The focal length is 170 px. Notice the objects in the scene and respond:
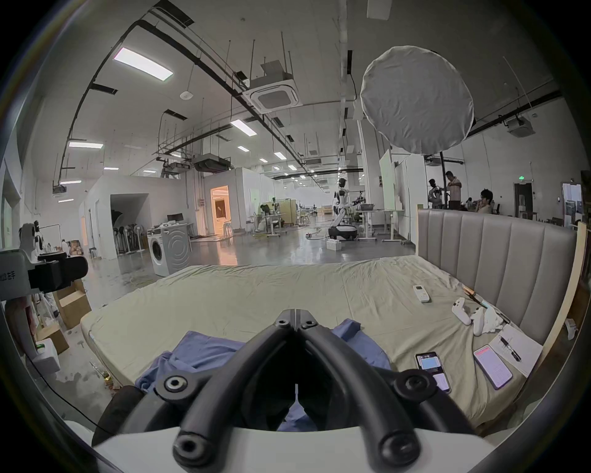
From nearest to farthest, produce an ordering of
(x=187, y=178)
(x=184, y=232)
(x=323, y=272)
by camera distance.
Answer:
(x=323, y=272) → (x=184, y=232) → (x=187, y=178)

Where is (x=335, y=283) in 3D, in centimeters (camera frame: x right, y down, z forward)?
(21.5, 24.9, 89.3)

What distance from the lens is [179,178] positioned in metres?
7.17

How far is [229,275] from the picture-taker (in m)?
1.14

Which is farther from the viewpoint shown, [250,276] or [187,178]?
[187,178]

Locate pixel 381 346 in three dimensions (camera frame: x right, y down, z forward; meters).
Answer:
(0.253, 0.323, 0.408)

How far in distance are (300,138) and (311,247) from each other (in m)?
6.86

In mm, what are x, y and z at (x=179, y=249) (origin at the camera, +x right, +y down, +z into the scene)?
(-1979, 221, 2550)

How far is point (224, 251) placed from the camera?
4.42m

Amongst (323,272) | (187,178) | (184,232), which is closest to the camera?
(323,272)

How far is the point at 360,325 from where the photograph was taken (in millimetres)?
525

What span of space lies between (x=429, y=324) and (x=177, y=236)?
3.24 m

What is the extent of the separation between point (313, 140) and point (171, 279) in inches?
355.46

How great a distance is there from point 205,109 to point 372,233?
24.301ft

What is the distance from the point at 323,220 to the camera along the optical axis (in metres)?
7.62

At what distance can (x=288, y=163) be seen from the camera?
801.2cm

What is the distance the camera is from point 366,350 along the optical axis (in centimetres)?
39.3

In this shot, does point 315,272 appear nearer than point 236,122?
Yes

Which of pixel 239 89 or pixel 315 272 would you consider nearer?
pixel 315 272

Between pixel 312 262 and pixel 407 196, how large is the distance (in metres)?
2.45

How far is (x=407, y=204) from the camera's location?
322.0 centimetres

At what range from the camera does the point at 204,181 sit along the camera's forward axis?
7760 millimetres

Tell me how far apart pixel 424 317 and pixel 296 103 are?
4.19 m
